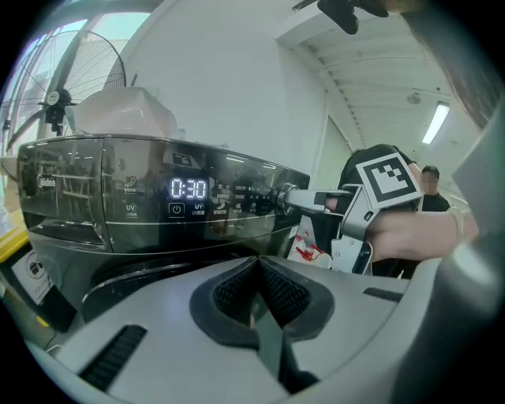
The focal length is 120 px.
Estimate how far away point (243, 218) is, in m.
0.181
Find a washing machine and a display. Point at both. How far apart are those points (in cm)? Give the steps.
Washing machine: at (163, 205), depth ≈ 11.1 cm
Display: at (181, 188), depth ≈ 12.0 cm
Gap across the image ≈ 2.6 cm
Depth gap = 12.0 − 11.1 = 0.9 cm
Straight-line distance = √(gap across the image² + depth gap²) = √(2.6² + 0.9²) = 2.8 cm
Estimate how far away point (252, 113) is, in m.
0.868
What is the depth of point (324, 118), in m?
1.464
